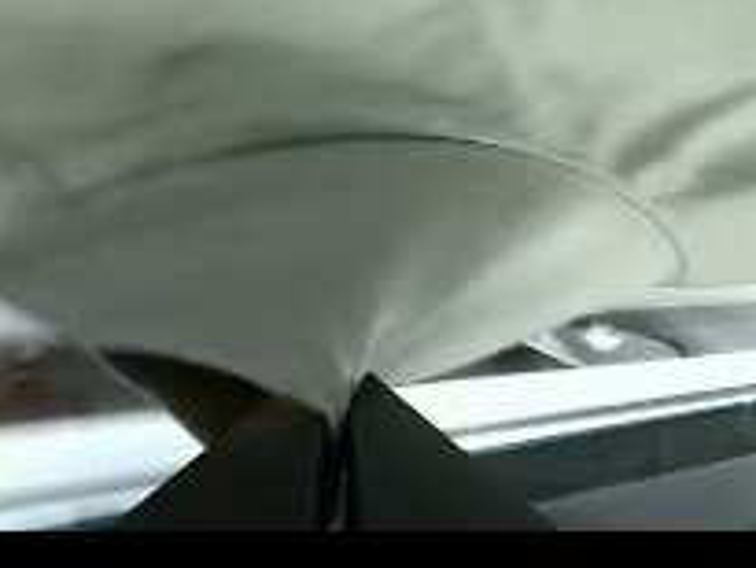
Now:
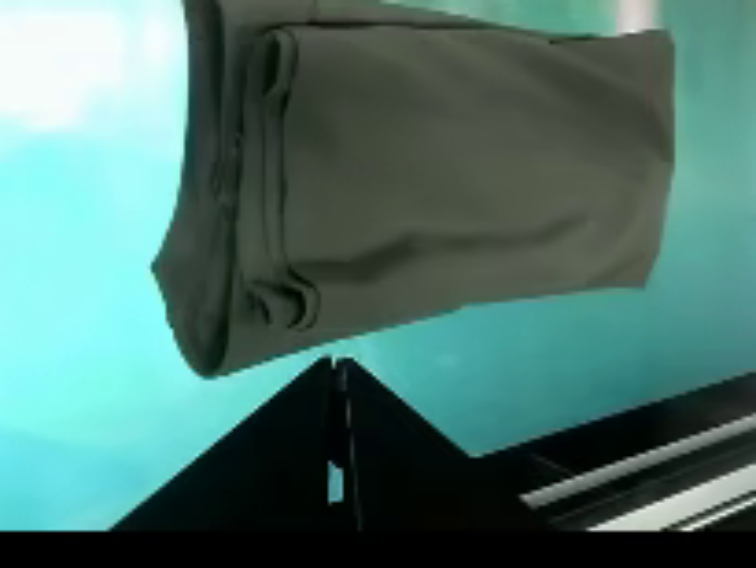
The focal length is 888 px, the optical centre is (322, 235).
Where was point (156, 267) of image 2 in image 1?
out of view
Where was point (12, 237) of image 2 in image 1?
out of view
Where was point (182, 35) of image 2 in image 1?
out of view
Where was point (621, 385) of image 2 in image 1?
out of view
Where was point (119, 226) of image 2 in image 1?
out of view
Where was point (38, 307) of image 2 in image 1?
out of view
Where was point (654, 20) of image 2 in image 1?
out of view
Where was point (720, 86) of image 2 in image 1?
out of view
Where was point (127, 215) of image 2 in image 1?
out of view
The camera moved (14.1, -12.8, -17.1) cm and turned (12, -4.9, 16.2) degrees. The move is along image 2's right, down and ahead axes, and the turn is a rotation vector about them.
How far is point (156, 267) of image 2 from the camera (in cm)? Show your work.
In image 1: out of view, so can't triangulate
Estimated depth ≈ 44.6 cm
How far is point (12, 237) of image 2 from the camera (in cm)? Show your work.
In image 1: out of view, so can't triangulate
Estimated depth ≈ 40.9 cm
